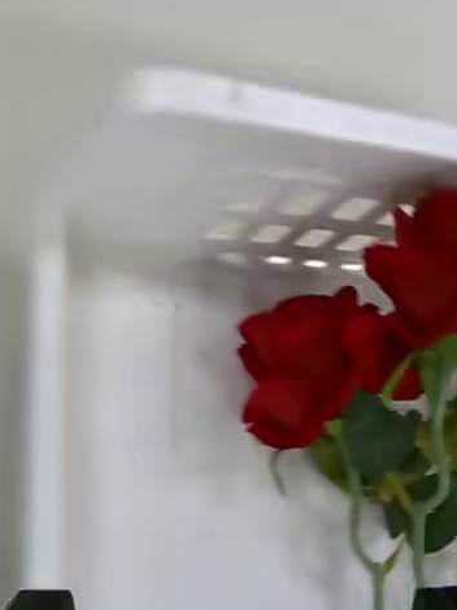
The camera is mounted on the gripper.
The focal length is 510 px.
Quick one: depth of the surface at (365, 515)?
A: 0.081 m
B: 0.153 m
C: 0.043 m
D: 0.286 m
D
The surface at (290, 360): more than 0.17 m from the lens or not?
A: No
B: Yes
B
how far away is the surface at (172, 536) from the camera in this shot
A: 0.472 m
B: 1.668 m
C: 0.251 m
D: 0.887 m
C
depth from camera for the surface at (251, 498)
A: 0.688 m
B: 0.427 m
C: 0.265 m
C
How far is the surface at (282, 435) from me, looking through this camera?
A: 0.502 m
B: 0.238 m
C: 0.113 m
B
